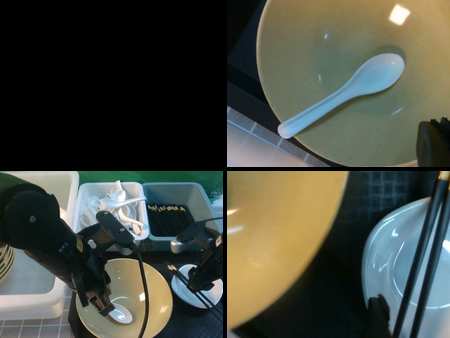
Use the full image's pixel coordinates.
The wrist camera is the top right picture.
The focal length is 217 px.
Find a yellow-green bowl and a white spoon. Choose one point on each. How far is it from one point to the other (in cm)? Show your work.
Yellow-green bowl: at (321, 30), depth: about 24.7 cm
White spoon: at (354, 88), depth: about 25.2 cm
Difference in the image plane: about 7.6 cm
Depth difference = 25.2 - 24.7 = 0.5 cm
Total distance = sqrt(difference in the image plane^2 + depth difference^2) = sqrt(7.6^2 + 0.5^2) = 7.6 cm
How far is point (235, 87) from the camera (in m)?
0.266
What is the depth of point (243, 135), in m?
0.283
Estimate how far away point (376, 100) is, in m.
0.260
